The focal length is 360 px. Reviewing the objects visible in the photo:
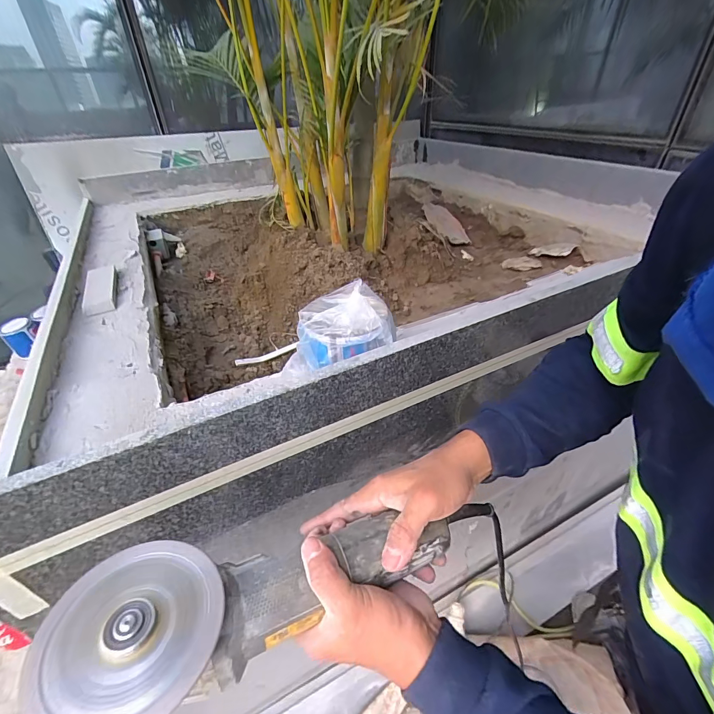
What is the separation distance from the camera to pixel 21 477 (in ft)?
0.940

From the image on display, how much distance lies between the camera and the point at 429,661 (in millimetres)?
250

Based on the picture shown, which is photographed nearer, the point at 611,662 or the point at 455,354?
the point at 455,354

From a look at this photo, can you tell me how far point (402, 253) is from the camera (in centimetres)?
109.7

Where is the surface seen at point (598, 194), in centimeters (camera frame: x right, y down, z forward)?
(81.6, -55.0, 123.3)

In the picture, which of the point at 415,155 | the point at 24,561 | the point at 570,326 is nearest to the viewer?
the point at 24,561

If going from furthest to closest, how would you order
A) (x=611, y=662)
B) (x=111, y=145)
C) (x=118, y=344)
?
(x=111, y=145)
(x=611, y=662)
(x=118, y=344)

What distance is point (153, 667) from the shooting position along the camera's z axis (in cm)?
20.9

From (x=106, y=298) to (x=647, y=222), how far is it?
1462mm

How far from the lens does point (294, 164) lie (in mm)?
1178

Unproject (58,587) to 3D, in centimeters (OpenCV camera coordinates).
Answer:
(-28.9, 22.4, 35.3)

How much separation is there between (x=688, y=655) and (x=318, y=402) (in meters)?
0.346

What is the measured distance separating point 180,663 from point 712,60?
1799 millimetres

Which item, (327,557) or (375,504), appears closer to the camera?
(327,557)

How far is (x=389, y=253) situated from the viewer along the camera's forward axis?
1.090m

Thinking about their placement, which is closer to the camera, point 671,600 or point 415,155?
point 671,600

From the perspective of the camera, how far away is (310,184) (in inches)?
40.17

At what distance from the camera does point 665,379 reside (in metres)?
0.263

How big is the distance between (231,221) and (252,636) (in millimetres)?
1611

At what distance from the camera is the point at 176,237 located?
57.83 inches

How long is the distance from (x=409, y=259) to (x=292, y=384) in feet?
2.761

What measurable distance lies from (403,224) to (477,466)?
3.055 feet

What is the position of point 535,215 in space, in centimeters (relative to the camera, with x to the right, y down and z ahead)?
(64.0, -50.6, 130.3)
